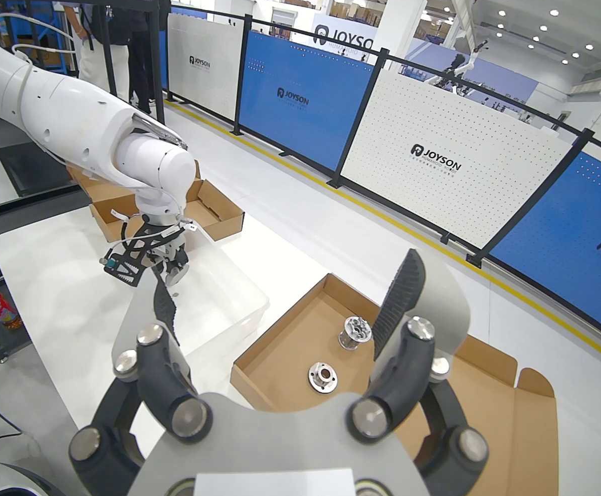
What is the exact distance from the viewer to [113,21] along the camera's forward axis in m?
1.622

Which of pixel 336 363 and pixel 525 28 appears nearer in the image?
pixel 336 363

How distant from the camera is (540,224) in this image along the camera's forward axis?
1.554 metres

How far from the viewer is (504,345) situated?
4.515 ft

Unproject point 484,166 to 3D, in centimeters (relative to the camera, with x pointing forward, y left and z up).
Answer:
(159.4, -122.2, 53.2)

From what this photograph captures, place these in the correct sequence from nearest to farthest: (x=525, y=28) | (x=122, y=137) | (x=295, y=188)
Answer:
(x=122, y=137) → (x=295, y=188) → (x=525, y=28)

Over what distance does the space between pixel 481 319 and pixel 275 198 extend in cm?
160.9

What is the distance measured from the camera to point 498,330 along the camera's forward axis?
1.450 metres

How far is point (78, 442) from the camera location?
0.060 metres

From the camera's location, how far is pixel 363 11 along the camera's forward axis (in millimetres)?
3589

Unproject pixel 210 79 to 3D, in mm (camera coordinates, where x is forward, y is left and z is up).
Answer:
(2587, 1019, 1863)

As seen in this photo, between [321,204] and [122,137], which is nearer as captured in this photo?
[122,137]

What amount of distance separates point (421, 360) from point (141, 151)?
40.8 cm

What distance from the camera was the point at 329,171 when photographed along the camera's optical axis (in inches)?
89.85

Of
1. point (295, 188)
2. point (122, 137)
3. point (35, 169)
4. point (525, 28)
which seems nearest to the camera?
point (122, 137)

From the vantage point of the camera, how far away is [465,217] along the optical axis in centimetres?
179.4

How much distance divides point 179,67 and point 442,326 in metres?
3.766

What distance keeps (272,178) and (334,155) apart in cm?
59.9

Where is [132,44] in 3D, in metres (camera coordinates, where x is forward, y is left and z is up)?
(1.995, 1.547, 1.866)

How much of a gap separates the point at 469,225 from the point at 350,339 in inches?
69.54

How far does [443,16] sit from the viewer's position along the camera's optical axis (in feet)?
12.161

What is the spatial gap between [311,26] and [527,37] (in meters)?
3.721

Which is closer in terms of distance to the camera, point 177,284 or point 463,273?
point 177,284
